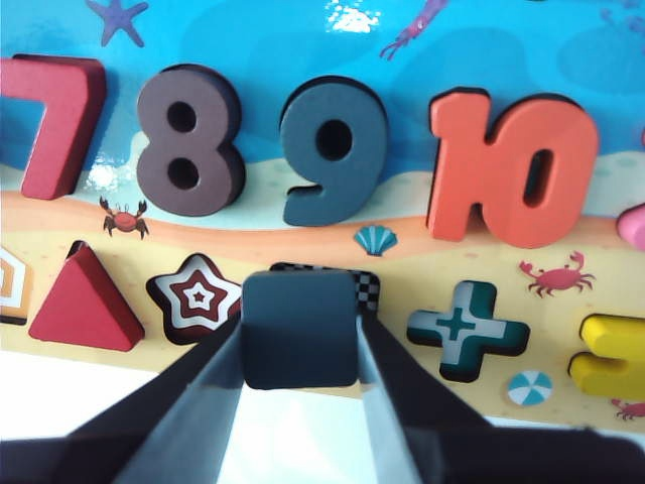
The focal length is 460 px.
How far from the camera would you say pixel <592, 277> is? 124 mm
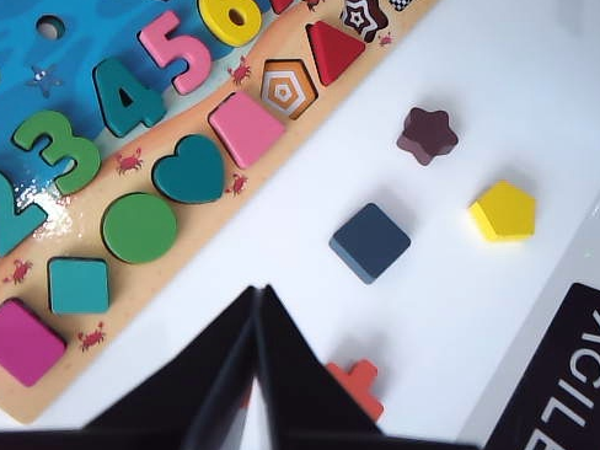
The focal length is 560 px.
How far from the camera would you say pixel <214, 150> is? 281 mm
